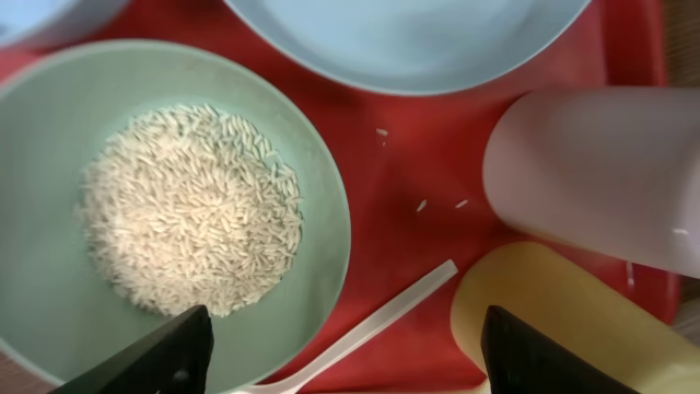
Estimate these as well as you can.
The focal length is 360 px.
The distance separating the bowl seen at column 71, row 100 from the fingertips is 111 millimeters.
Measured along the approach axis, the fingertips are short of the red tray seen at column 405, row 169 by 88 millimeters.
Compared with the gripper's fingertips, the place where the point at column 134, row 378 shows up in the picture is lower.
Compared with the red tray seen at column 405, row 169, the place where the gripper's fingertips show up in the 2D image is lower.
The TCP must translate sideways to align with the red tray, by 27 millimeters to the right.
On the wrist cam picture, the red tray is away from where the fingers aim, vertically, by 10 millimeters up.
